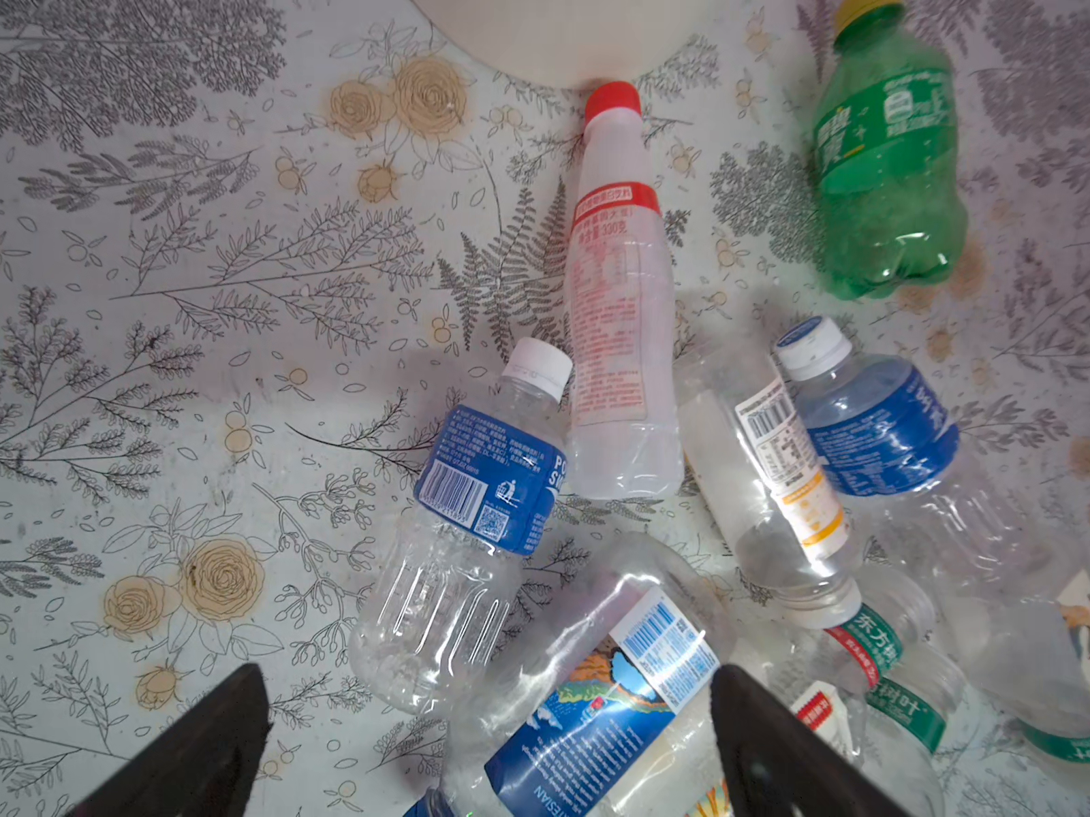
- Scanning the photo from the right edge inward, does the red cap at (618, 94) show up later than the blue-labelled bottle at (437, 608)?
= no
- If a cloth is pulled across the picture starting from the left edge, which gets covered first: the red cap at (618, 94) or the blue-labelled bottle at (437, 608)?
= the blue-labelled bottle
